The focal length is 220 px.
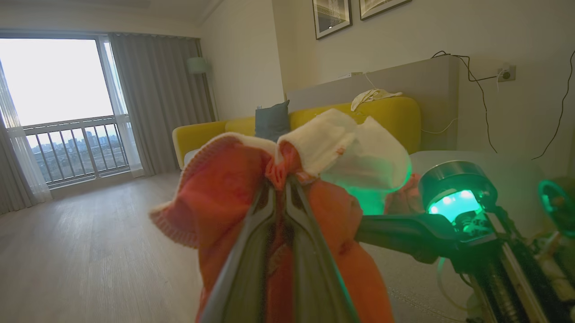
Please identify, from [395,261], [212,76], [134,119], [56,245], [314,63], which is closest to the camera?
[395,261]

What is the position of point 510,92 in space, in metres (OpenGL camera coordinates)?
(1.397, 0.395, -1.292)

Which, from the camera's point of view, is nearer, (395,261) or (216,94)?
(395,261)

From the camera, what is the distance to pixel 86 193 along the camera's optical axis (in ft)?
8.875

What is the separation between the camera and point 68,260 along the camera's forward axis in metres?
1.230

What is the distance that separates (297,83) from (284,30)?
1.894ft

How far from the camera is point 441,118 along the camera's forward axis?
1.304m

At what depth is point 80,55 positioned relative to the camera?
274.5 cm

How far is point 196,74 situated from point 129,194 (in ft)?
6.985

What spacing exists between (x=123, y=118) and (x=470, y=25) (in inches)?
154.82

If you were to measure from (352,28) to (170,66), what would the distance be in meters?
2.716

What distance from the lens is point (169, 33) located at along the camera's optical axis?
3.230 metres

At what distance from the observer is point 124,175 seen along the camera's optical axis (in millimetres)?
3083

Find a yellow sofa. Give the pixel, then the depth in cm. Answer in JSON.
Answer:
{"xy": [395, 116], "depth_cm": 128.6}

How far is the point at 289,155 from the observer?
10.2 cm

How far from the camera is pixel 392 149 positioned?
0.440ft

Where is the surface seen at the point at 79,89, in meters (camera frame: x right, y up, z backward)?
(-2.677, 0.859, -2.765)
